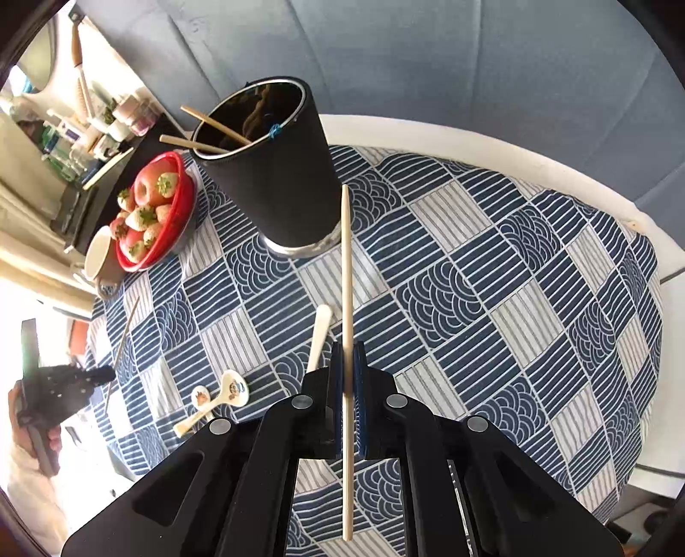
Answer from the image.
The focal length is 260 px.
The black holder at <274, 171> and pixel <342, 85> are 23.3 cm apart.
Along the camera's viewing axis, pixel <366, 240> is 28.6 cm out.
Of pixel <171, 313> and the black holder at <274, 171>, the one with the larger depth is pixel <171, 313>.
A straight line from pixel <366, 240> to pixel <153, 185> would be 28.2 cm long.
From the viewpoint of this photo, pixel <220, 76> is 29.3 cm away.
